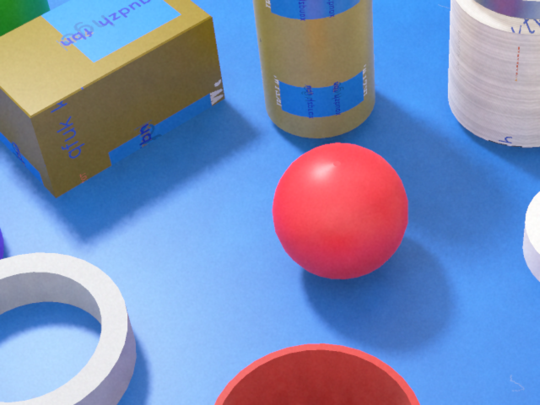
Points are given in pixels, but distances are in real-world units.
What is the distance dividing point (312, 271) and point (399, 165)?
4.05 inches

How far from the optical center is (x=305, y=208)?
1.857ft

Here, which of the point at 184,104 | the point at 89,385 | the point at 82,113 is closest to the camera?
the point at 89,385

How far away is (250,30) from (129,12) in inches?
4.00

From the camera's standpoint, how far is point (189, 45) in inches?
26.05

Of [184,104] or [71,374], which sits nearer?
[71,374]

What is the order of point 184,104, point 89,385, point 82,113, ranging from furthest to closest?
point 184,104 → point 82,113 → point 89,385

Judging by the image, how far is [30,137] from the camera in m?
0.638

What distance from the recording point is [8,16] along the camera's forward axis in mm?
704

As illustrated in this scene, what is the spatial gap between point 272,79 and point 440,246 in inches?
5.05

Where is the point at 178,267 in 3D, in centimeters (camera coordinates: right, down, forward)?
(-4.7, 3.4, 62.2)

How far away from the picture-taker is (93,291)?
1.920 ft

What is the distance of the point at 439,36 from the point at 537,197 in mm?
157

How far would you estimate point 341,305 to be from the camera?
1.957ft

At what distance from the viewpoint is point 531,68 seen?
60.9 centimetres

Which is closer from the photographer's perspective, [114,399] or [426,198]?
[114,399]

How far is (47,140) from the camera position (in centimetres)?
63.4

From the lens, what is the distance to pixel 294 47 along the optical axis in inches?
24.53

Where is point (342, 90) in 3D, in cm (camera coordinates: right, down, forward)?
(3.9, -6.0, 64.7)

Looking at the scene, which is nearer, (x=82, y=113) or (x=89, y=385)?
(x=89, y=385)

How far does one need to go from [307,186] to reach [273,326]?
74 mm

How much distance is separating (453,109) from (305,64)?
9.4cm

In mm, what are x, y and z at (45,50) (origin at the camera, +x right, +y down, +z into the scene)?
(-121, -82, 653)
